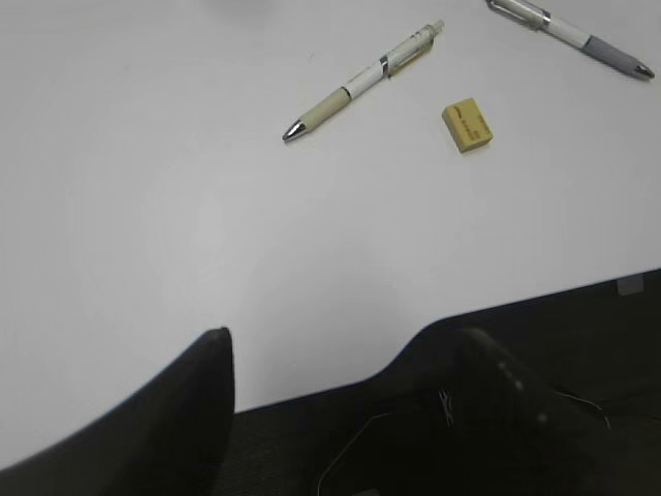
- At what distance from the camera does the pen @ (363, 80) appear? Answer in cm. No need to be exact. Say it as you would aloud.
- thirty-five centimetres
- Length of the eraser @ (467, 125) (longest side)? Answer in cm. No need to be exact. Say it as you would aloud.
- three centimetres
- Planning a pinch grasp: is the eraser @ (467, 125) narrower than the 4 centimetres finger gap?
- yes
